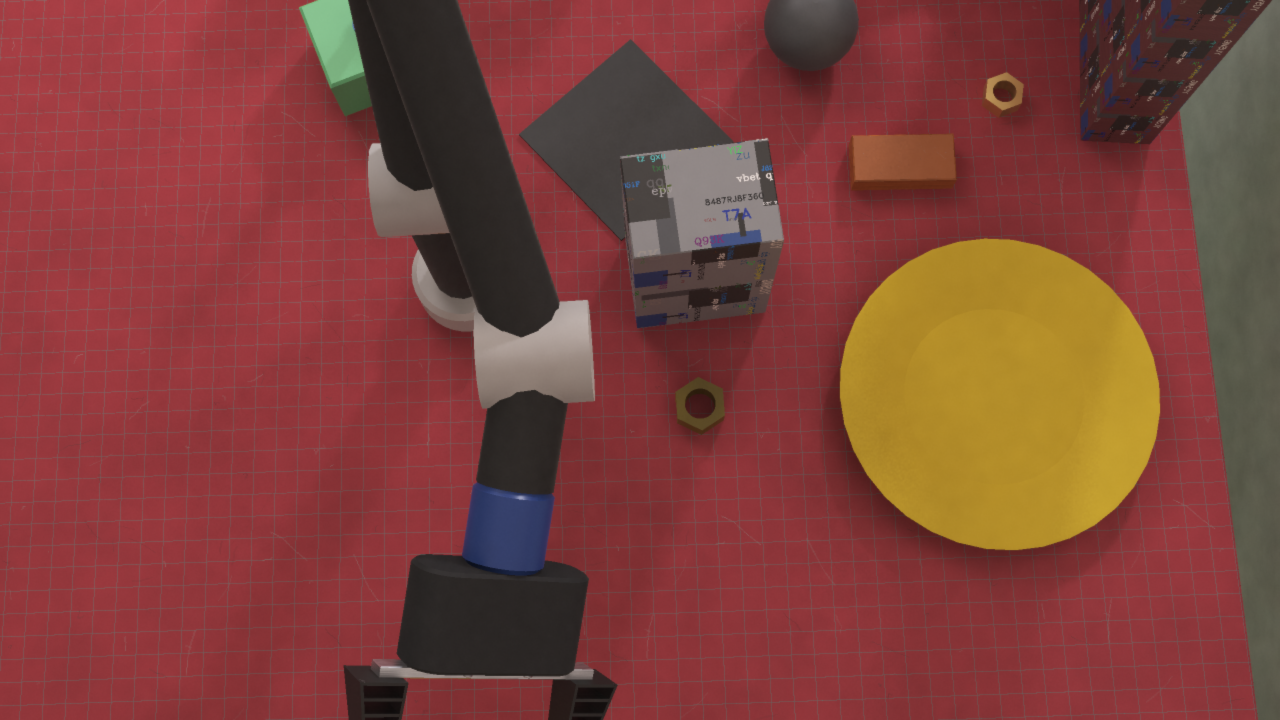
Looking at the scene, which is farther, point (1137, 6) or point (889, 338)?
point (889, 338)

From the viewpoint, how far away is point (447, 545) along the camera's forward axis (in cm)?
100.4

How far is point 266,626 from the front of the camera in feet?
3.257

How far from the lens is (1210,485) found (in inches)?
39.67

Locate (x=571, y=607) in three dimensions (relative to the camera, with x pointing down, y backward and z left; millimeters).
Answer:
(130, -783, 36)

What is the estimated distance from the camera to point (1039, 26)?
1089mm

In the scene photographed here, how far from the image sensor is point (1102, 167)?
1.063 m

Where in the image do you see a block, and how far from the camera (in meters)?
(902,162), 1.045 meters

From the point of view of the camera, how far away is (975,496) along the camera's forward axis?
1.000 m

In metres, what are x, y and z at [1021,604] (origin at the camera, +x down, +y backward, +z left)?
(0.162, -0.990, -0.254)

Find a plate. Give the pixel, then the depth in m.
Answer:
(999, 394), 1.020 m

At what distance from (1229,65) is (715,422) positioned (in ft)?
2.649

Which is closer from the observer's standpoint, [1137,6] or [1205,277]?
[1137,6]

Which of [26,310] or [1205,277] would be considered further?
[1205,277]

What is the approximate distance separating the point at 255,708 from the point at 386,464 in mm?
181

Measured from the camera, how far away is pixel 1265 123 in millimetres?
1420

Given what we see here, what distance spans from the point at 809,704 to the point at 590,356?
1.129ft

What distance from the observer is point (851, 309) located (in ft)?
3.412

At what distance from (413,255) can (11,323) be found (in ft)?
0.934
